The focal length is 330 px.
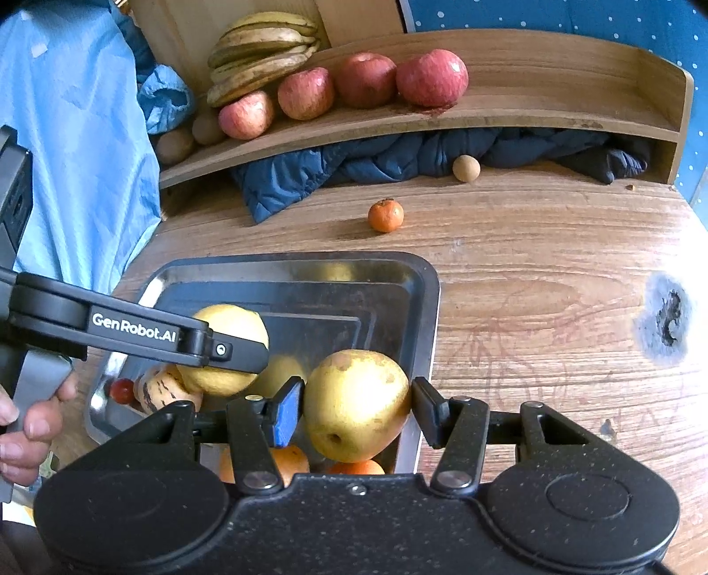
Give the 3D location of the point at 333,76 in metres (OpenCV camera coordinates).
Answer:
(-0.027, -0.253, 0.303)

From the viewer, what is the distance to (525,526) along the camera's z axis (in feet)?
0.135

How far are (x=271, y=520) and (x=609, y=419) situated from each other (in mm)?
188

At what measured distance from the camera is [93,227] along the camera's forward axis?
318mm

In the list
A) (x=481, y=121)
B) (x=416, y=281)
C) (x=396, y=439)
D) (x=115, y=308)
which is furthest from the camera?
(x=481, y=121)

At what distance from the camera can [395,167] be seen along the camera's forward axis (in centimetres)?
31.5

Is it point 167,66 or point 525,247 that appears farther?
point 167,66

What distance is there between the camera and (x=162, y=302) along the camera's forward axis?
30.3cm

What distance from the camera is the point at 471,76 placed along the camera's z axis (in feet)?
0.964

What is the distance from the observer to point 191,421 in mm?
77

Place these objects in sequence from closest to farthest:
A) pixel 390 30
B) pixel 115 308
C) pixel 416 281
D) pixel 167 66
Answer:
pixel 115 308 < pixel 416 281 < pixel 390 30 < pixel 167 66

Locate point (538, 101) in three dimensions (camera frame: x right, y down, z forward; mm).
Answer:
(178, -201, 246)

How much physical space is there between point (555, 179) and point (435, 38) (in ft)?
0.664

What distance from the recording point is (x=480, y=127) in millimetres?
268

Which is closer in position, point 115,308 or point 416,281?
point 115,308

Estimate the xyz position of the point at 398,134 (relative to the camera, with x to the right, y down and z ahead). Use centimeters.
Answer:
(4.0, -16.9, 29.6)

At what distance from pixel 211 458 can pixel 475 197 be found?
0.296 metres

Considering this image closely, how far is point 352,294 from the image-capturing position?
0.802 feet

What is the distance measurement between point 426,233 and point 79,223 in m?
0.421

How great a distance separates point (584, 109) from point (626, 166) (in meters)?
0.071

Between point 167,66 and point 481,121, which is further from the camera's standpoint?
point 167,66

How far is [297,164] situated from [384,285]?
173 mm

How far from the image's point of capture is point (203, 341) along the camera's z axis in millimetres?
145
